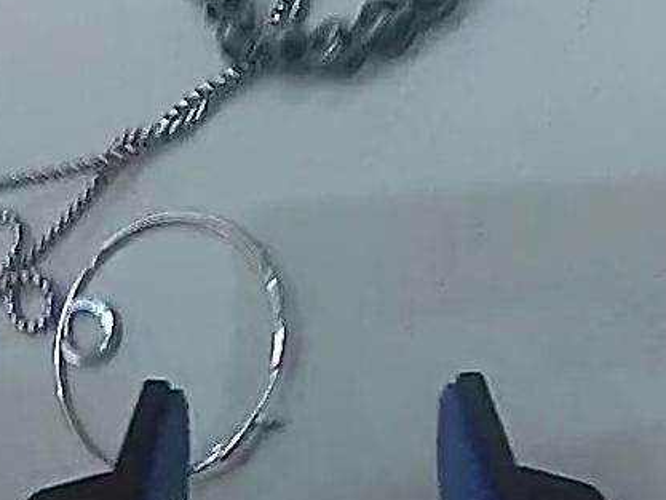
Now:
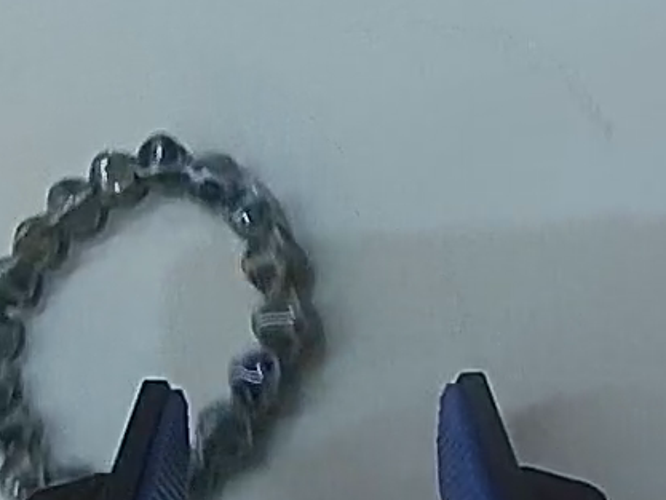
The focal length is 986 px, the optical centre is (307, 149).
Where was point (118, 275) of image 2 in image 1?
out of view
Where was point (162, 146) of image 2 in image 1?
out of view
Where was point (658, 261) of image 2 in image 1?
out of view
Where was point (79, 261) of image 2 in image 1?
out of view
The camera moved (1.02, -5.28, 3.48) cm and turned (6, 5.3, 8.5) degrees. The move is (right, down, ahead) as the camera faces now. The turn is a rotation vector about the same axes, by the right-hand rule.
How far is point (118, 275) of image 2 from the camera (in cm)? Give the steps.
Match in image 1: out of view, so can't triangulate
Depth by eye: about 17.0 cm
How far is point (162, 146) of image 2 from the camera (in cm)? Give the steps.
Match in image 1: out of view, so can't triangulate
Depth by eye: about 16.5 cm
